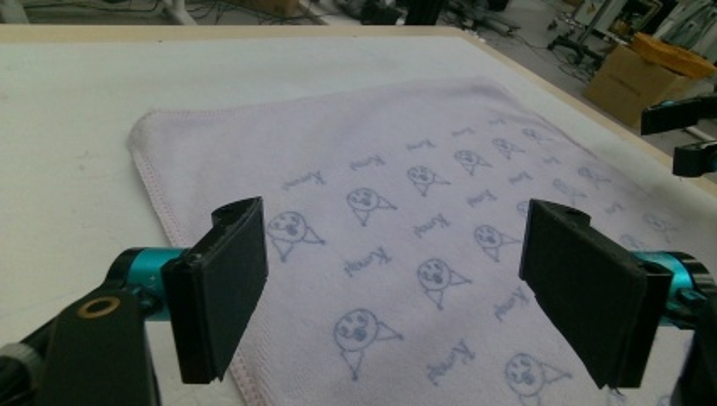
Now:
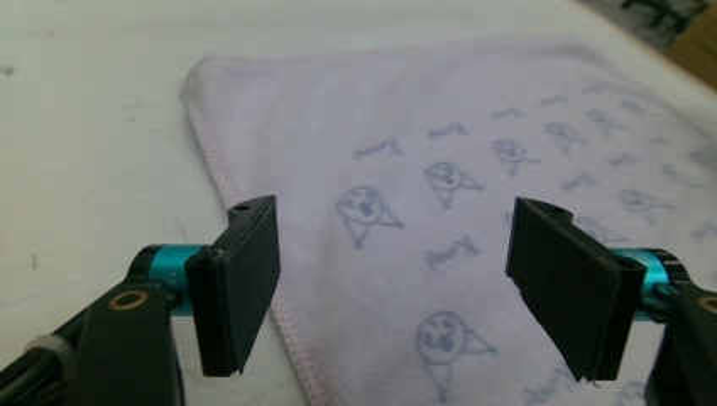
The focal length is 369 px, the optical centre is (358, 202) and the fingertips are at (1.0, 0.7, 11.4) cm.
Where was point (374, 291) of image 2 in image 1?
[297, 296]
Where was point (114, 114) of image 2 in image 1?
[64, 163]
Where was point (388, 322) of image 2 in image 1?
[309, 320]
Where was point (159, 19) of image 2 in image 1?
[106, 80]
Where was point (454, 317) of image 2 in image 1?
[367, 313]
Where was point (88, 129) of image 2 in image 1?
[40, 178]
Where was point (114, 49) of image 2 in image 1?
[63, 109]
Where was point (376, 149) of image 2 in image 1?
[302, 181]
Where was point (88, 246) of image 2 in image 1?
[40, 276]
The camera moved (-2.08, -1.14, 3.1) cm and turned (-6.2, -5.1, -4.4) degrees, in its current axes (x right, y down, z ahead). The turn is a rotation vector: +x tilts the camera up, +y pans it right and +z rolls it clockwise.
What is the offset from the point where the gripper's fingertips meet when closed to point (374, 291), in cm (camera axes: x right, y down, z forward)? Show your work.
In image 1: (297, 296)
Lens distortion: small
With the camera's turn undone = (297, 296) rotated by (6.2, 5.1, 4.4) degrees = (326, 250)
Disparity in x = 326 - 374 = -48 px
Pixels from centre = 326 - 358 = -32 px
Depth = (focal length * move right - pixels from centre * move ahead) / disparity = (369 * (-2.08) - (-32) * 3.1) / (-48) = (-767.52 - (-99.2)) / (-48) = -668.32 / (-48) = 13.9 cm
Right of the camera = (x - centre x) * depth / focal length = (374 - 358) * 13.9 / 369 = 0.6 cm
Down from the camera = (y - centre y) * depth / focal length = (291 - 202) * 13.9 / 369 = 3.4 cm
Offset = (right, down, depth) - fingertips = (0.6, 3.4, 13.9) - (1.0, 0.7, 11.4) = (-0.4, 2.7, 2.5) cm
Between the fingers? no
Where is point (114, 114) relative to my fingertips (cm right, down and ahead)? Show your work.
In image 1: (64, 163)
Lens distortion: small
With the camera's turn undone = (64, 163) rotated by (6.2, 5.1, 4.4) degrees = (114, 105)
Disparity in y = 105 - 114 = -9 px, too small to triangulate
Estimated depth ~ 16.0 cm
Right of the camera = (x - centre x) * depth / focal length = (114 - 358) * 16.0 / 369 = -10.6 cm
Down from the camera = (y - centre y) * depth / focal length = (114 - 202) * 16.0 / 369 = -3.8 cm
Offset = (right, down, depth) - fingertips = (-10.6, -3.8, 16.0) - (1.0, 0.7, 11.4) = (-11.6, -4.5, 4.6) cm
Between the fingers? no
